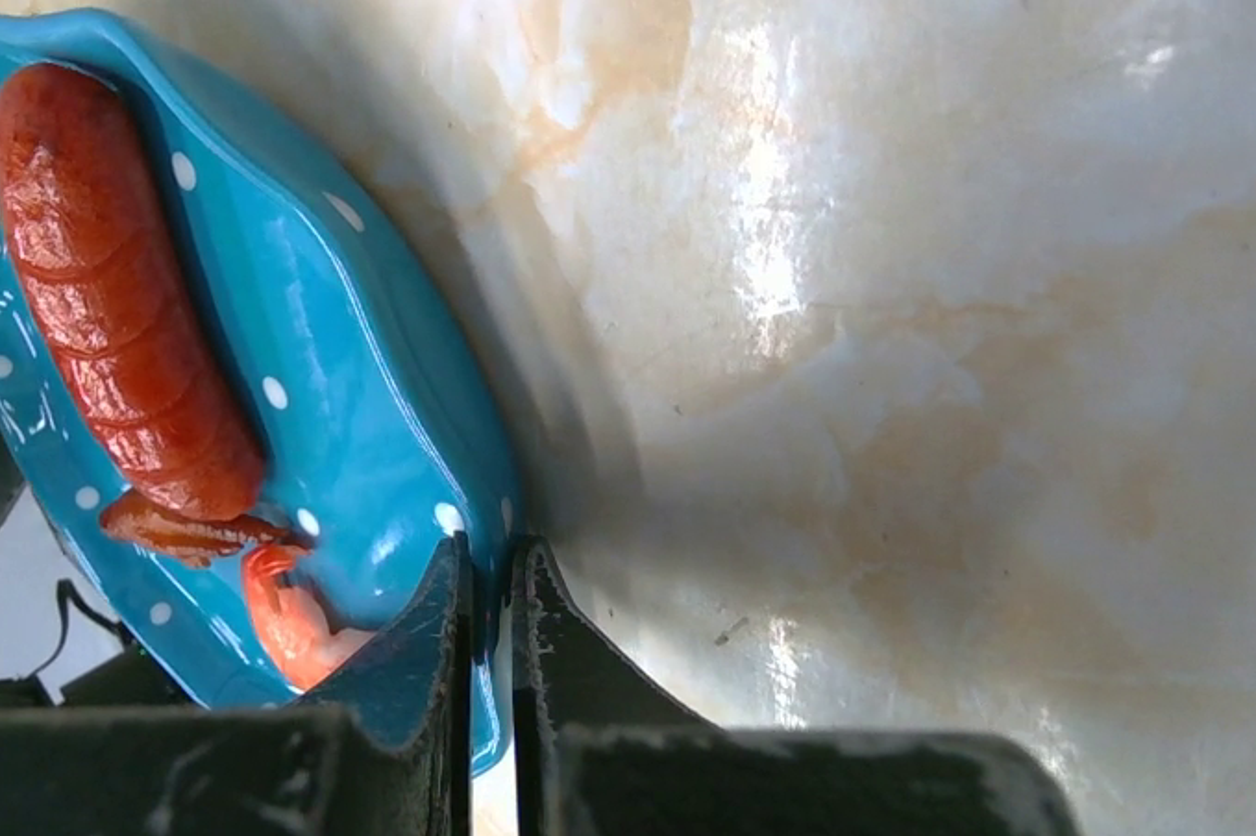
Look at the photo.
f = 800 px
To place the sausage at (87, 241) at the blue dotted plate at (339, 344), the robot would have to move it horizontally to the right in the image.
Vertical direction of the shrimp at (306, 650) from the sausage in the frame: down
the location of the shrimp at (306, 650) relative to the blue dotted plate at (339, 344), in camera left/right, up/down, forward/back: 2cm left, 7cm down and 5cm forward
